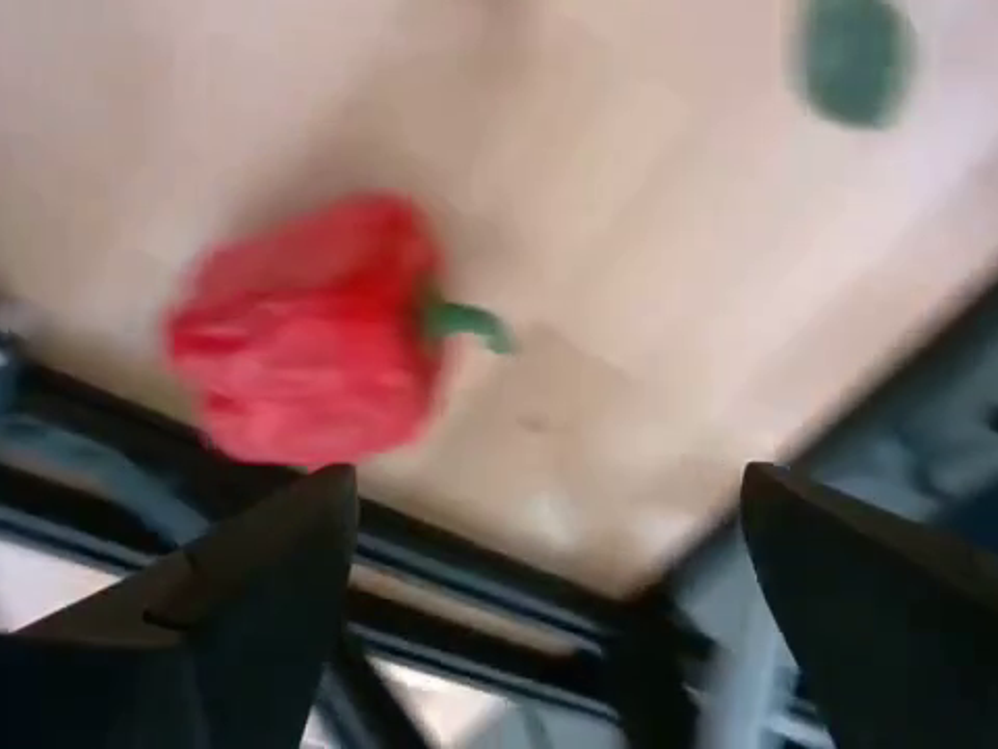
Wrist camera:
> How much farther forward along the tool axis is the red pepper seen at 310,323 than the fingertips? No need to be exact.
8 centimetres ahead.
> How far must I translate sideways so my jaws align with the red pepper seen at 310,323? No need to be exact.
For the red pepper seen at 310,323: 6 centimetres left.
